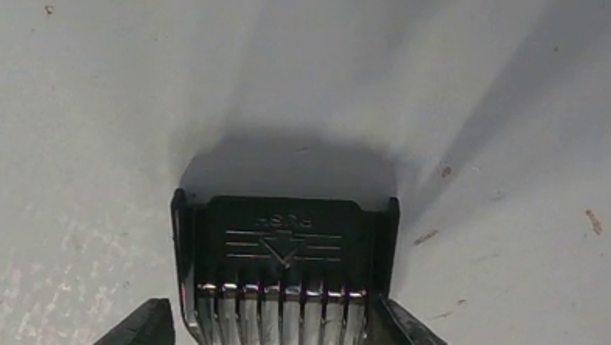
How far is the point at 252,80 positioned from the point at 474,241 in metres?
0.063

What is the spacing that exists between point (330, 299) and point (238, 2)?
0.064 metres

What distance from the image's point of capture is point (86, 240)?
0.159m

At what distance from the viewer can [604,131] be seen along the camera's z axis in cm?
14.2

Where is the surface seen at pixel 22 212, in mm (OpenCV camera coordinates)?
(-67, 9, 156)

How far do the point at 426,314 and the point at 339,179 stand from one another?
0.045 meters

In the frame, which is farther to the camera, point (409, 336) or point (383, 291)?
point (383, 291)

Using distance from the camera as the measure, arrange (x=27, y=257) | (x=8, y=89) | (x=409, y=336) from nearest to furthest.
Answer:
(x=409, y=336) → (x=8, y=89) → (x=27, y=257)

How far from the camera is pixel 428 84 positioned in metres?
0.138

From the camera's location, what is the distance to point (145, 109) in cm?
14.2

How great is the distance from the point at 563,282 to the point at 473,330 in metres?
0.025

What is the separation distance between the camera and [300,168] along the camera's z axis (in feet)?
0.486

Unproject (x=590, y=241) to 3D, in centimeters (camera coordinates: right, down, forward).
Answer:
(6.5, 1.6, 15.5)

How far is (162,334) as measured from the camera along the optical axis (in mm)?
124

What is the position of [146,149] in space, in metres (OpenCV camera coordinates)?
(-0.035, -0.005, 0.147)

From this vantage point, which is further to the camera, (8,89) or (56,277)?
(56,277)

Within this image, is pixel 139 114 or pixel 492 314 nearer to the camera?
pixel 139 114

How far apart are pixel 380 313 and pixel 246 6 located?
0.211 ft

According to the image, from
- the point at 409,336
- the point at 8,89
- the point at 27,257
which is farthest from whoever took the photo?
the point at 27,257

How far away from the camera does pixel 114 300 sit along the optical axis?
0.551ft

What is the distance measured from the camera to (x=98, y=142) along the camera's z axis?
14.6 cm

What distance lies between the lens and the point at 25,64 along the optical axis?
5.42 inches

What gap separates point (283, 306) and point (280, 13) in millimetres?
63
